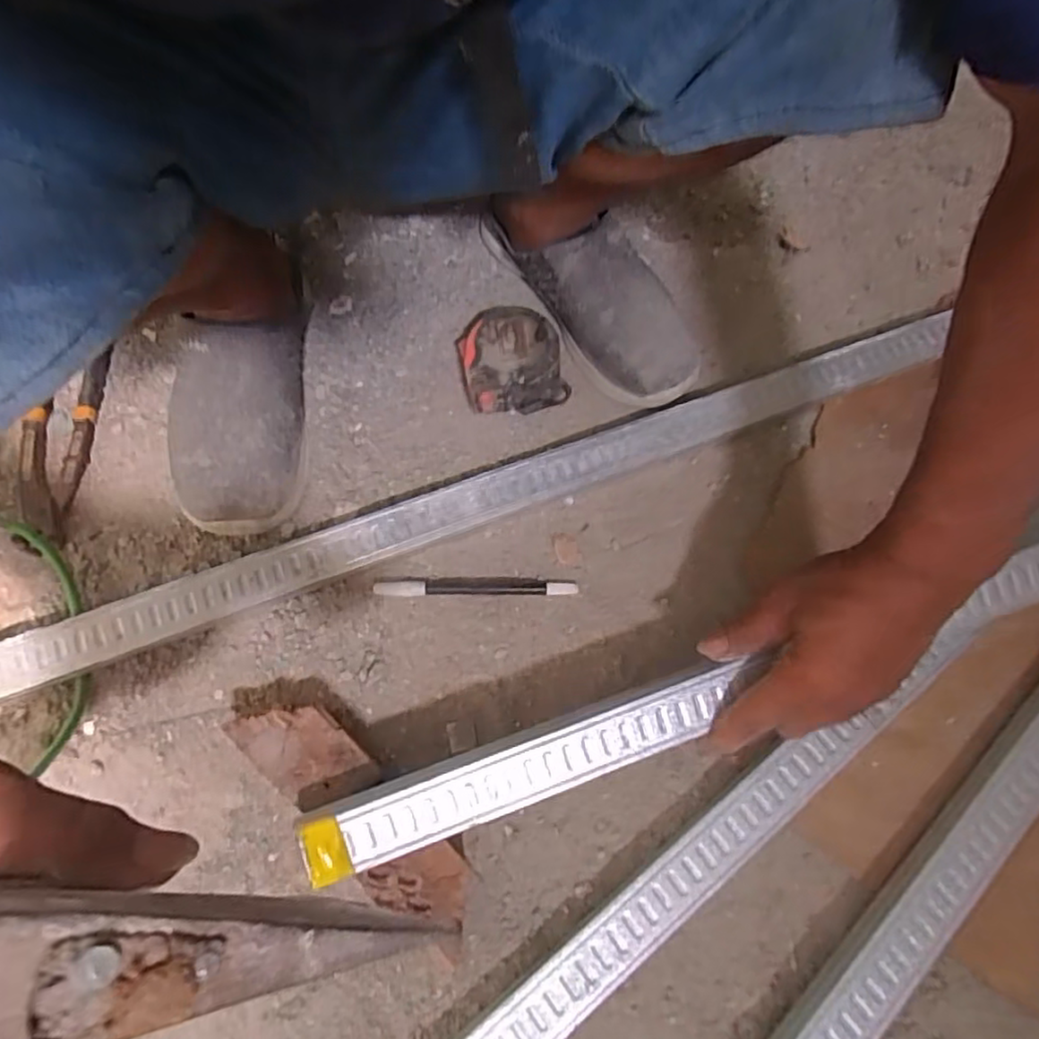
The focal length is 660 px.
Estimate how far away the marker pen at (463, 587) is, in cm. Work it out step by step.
Edge pixels: (372, 588), (578, 586)
Physical size parallel to the image plane ≈ 15.0 cm
Apparent size = sqrt((578 - 372)^2 + (588 - 586)^2) = 206 px
Distance from the camera = focal length * physical size / apparent size = 660 * 15.0 / 206 = 48.1 cm
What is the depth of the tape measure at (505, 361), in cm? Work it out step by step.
Edge pixels: (457, 358), (561, 358)
Physical size parallel to the image plane ≈ 8.4 cm
Apparent size = 561 - 457 = 104 px
Distance from the camera = focal length * physical size / apparent size = 660 * 8.4 / 104 = 53.3 cm
